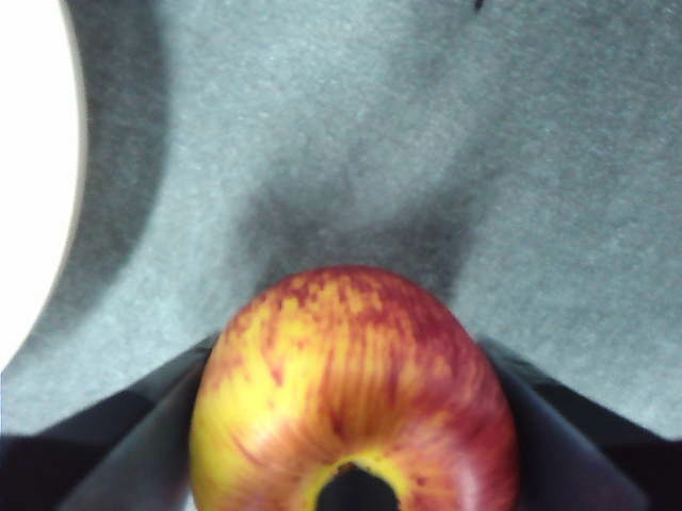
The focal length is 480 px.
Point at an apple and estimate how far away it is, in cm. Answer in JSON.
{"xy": [344, 369], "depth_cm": 8.3}
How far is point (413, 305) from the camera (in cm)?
9.6
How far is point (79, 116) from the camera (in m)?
0.114
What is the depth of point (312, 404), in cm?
8.1
